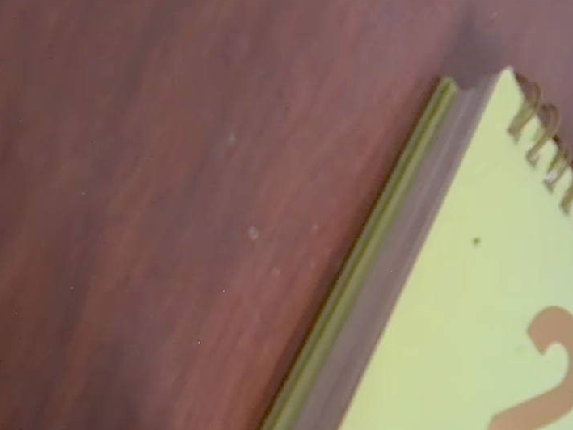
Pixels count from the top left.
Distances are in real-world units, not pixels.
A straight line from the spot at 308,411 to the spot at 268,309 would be twenty-one millimetres long.
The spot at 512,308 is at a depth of one hundred twenty-four millimetres.
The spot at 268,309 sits ninety-four millimetres from the camera.
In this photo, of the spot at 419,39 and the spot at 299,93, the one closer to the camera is the spot at 299,93.
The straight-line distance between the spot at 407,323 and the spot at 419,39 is fifty-one millimetres.
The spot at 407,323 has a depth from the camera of one hundred four millimetres.
